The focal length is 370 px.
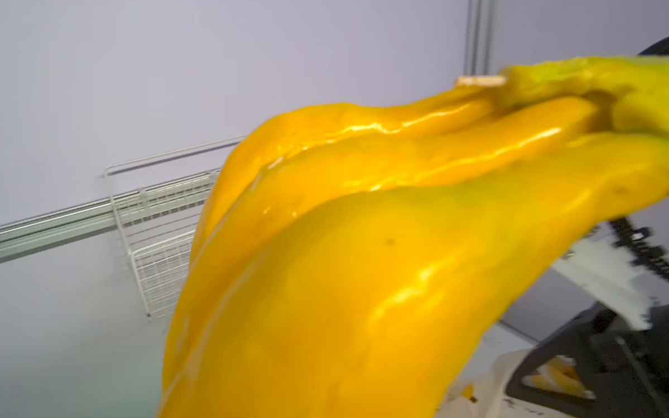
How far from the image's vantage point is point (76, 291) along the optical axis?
45.2 cm

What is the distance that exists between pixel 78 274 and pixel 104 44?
0.930ft

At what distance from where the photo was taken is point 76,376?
1.557 feet

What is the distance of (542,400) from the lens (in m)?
0.318

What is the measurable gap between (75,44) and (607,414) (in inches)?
22.27

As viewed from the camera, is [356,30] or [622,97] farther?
[356,30]

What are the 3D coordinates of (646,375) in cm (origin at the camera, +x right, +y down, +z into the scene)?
(16.8, 8.8, 25.4)

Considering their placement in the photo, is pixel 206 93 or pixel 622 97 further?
pixel 206 93

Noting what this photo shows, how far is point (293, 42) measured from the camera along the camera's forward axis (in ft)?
1.868

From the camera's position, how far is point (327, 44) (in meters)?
0.607

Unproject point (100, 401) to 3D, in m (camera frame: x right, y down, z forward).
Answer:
(-0.358, 0.279, 0.503)

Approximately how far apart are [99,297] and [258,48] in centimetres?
40.4

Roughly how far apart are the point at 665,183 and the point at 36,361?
62.2cm

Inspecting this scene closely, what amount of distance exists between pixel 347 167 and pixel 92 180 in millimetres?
482

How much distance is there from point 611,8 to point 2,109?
83.0 cm

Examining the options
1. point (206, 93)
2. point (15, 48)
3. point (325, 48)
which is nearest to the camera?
point (15, 48)

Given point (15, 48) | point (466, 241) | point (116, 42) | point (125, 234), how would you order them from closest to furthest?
point (466, 241) → point (15, 48) → point (116, 42) → point (125, 234)

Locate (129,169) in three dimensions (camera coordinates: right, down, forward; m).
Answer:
(-0.273, -0.050, 0.456)

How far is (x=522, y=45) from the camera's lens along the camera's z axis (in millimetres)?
761

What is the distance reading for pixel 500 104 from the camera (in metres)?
0.082

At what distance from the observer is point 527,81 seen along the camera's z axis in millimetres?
79

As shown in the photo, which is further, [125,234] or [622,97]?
[125,234]

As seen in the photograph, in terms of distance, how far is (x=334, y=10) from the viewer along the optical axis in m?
0.602
